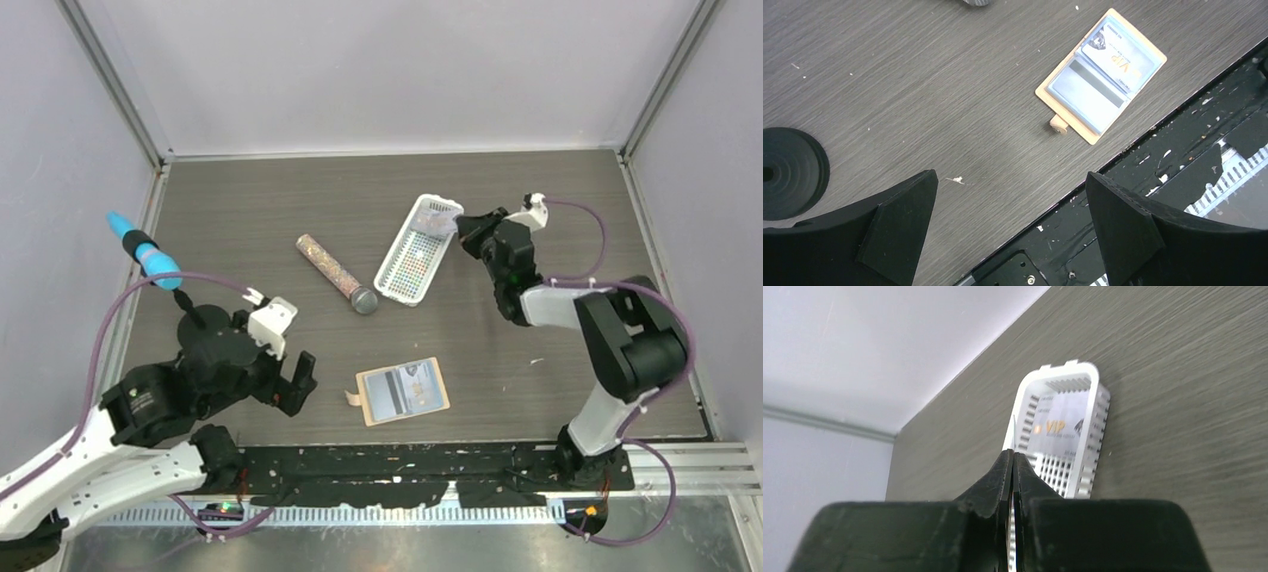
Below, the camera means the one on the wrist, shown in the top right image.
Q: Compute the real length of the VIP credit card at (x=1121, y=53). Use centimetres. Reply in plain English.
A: It measures roughly 9.5 centimeters.
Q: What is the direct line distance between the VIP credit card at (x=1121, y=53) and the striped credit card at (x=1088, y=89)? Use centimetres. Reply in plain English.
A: Approximately 6.6 centimeters.
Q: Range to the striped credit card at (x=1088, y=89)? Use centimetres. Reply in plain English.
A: Close to 33.2 centimeters.
